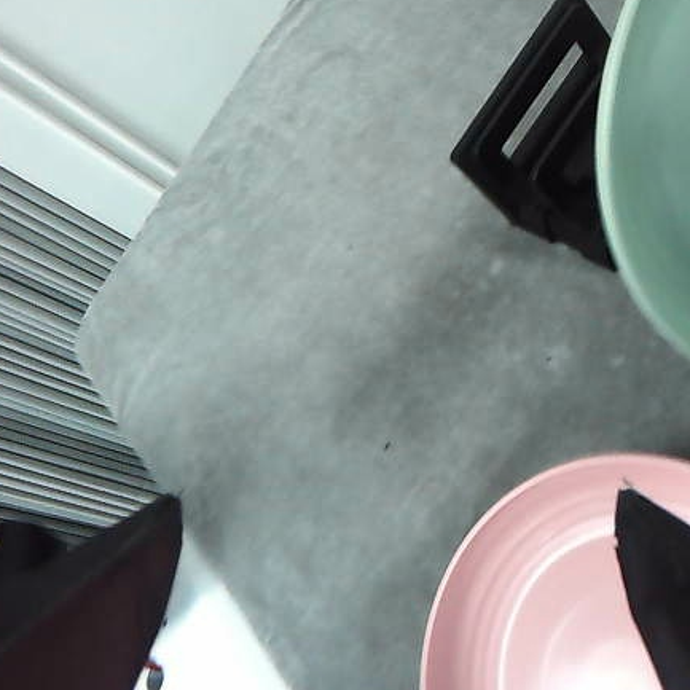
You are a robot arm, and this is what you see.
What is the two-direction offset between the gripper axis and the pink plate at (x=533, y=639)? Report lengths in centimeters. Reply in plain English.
To center the pink plate at (x=533, y=639) on the tool axis, the gripper moves 6.5 cm to the right and 19.1 cm down.
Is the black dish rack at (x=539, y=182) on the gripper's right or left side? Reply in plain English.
From the hand's current position, the black dish rack at (x=539, y=182) is to the right.
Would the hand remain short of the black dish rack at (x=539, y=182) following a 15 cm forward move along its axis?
Yes
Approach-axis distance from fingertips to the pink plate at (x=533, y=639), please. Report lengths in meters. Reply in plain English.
Along where the gripper points, the separation between its tips and the pink plate at (x=533, y=639) is 0.172 m.
